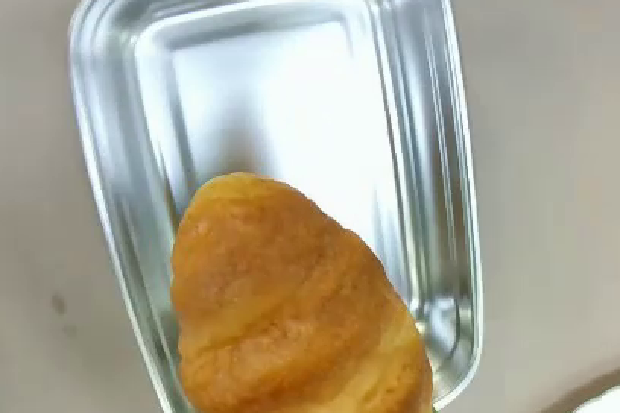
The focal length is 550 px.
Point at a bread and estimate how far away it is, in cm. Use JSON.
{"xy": [303, 386], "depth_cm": 9.5}
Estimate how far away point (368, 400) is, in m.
0.10
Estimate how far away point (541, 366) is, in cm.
28.1
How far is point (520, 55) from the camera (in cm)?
22.7
